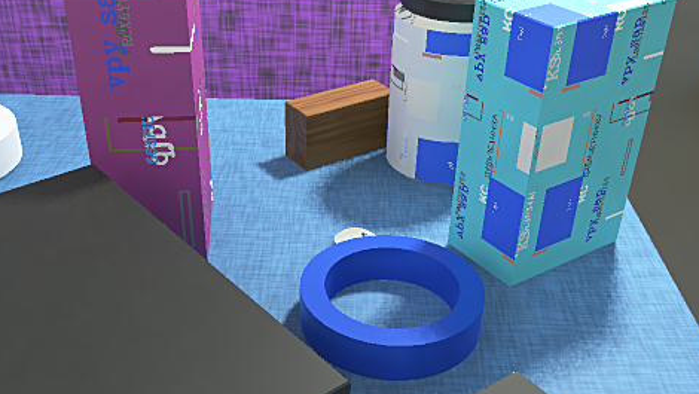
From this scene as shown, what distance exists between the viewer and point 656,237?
2.105m

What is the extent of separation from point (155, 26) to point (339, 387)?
227mm

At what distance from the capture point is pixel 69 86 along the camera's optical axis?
1.048 m

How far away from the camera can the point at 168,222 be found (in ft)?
1.602

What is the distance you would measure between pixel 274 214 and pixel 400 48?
0.144 meters

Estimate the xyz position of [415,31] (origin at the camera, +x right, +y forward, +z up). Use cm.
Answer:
(4.4, 55.2, 11.0)

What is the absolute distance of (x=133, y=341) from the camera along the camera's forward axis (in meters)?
0.318

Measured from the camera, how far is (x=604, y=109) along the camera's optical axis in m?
0.474

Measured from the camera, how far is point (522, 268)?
1.636ft

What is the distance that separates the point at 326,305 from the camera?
440mm

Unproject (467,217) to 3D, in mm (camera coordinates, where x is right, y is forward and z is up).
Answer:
(74, 516, -13)

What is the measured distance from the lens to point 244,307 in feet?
1.113
